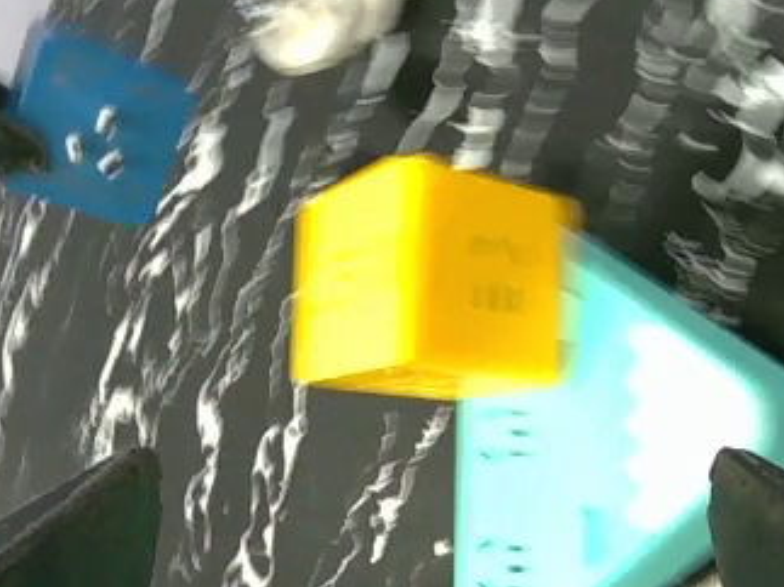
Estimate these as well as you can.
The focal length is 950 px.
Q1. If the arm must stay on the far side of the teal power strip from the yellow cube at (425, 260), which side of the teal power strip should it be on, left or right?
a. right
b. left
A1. a

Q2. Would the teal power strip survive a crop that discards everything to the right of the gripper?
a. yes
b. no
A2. b

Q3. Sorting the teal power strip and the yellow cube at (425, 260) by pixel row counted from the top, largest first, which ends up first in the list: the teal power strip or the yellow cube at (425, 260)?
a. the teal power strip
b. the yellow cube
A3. a

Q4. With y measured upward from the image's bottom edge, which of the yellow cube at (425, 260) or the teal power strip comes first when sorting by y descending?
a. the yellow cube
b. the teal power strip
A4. a

